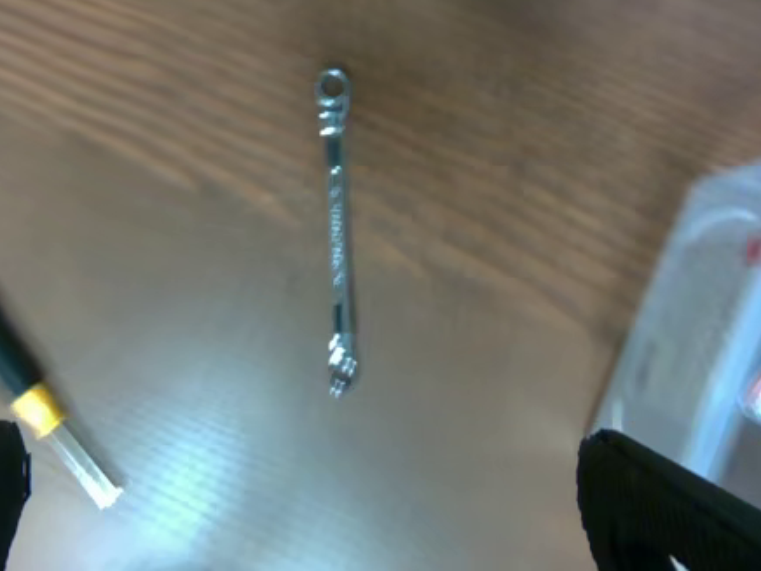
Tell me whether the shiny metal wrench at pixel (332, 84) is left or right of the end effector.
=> Confirmed: right.
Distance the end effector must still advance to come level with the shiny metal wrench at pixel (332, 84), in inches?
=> Approximately 9.4 in.
